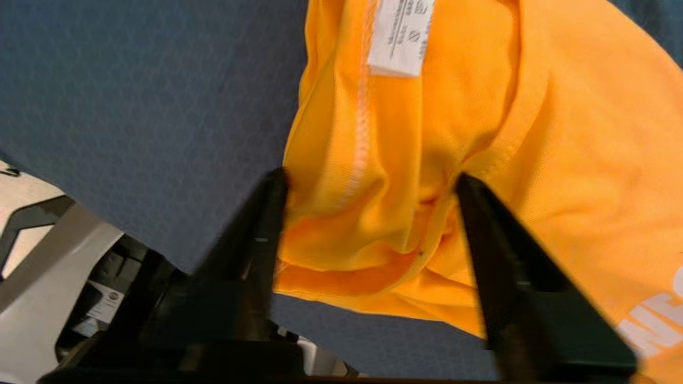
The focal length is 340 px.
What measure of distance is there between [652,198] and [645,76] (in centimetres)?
4.9

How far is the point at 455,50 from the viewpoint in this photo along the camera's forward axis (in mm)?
116

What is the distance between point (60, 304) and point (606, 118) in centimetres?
69.4

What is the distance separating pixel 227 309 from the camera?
2.74 inches

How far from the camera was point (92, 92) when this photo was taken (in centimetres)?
16.1

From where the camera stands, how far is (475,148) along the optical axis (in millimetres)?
120

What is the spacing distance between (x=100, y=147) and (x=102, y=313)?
50.6cm

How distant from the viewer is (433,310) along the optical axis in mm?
161

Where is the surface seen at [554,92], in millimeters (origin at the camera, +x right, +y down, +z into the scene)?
(79, -38, 126)

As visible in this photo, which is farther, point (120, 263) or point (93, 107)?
point (120, 263)

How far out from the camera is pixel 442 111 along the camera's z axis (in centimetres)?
11.7

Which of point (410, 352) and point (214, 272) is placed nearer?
point (214, 272)

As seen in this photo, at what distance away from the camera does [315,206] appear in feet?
0.389

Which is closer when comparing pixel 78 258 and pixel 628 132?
pixel 628 132

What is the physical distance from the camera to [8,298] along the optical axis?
51.9cm

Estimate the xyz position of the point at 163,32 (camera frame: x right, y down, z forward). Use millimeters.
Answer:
(-80, -71, 150)

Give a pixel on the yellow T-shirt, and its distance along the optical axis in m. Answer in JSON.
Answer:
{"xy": [533, 160], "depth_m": 0.127}

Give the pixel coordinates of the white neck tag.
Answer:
(402,38)

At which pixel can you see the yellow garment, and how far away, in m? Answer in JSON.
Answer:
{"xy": [561, 160], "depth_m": 0.129}

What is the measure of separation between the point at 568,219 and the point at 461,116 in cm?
5.8
